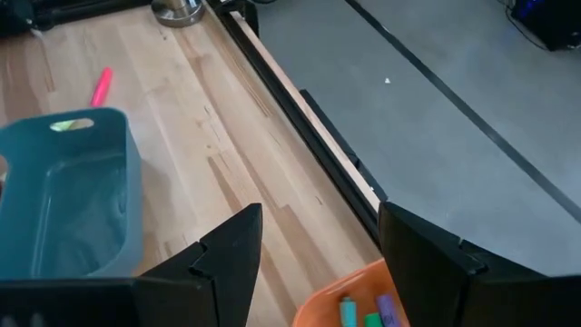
[request] In this image, which is closer: point x=345, y=243 or point x=451, y=277?
[reply] Point x=451, y=277.
[request] Give the depth of point x=28, y=230 relative to the camera.
[reply] 33.9 cm.
[request] From where the camera is, is point x=99, y=193 the more distant one compared to point x=390, y=127?
[reply] No.
[request] How distant is point x=99, y=193 from point x=345, y=243?
[reply] 32.9 cm.
[request] What distance separates point x=256, y=68 from the camera?
[reply] 52.1 cm.
